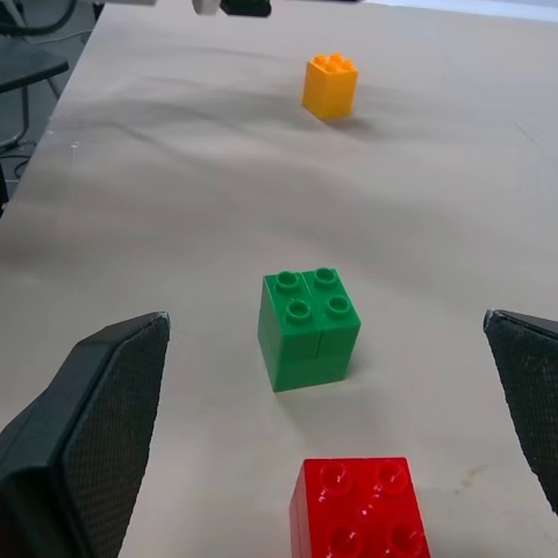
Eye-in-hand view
Q: Please tell me whether the red cube at (353, 506) or the yellow-orange cube at (330, 81) is farther from the camera.
A: yellow-orange cube
Q: What would you say the width of the yellow-orange cube at (330, 81) is? Measure in centimetres. Leave out the unit.
A: 3.8
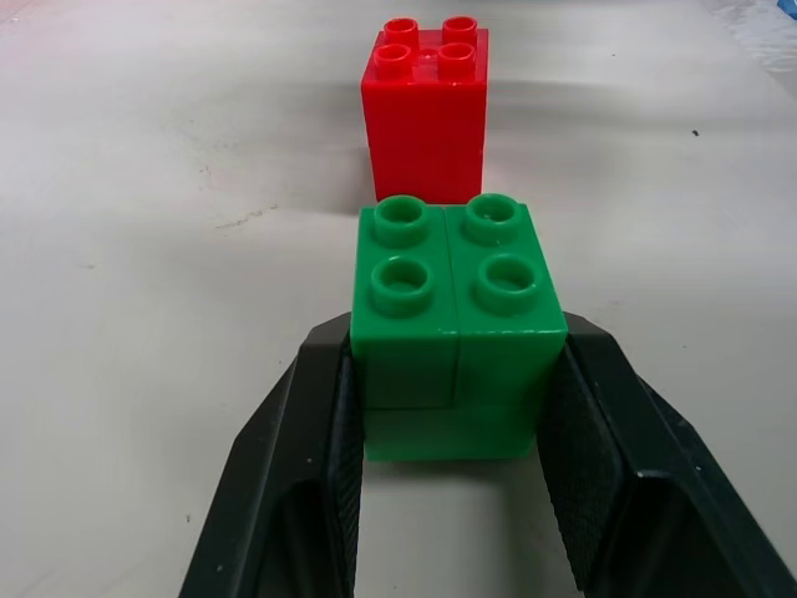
Q: Please tell me whether the red cube at (425, 80) or the green cube at (405, 335) is farther from the camera.
A: red cube
Q: What would you say the width of the green cube at (405, 335) is? Measure in centimetres. Leave out the unit.
A: 1.6
